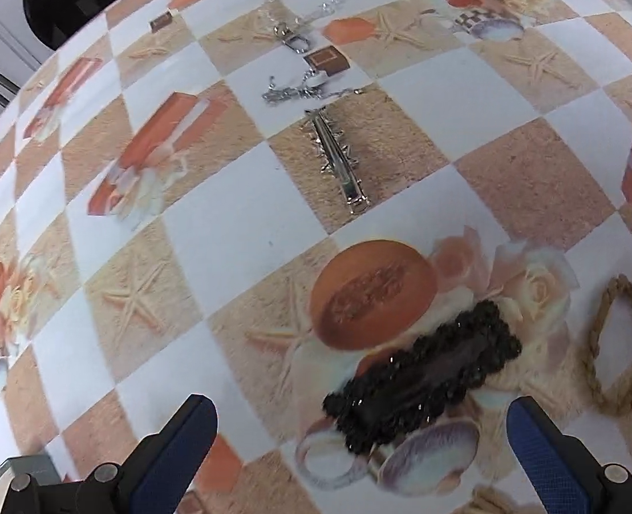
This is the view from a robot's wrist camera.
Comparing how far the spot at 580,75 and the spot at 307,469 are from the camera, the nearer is the spot at 307,469.
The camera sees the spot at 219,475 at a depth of 13.1 cm.
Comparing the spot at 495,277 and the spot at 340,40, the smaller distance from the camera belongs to the spot at 495,277.
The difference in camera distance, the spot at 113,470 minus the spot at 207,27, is -15.4 cm.
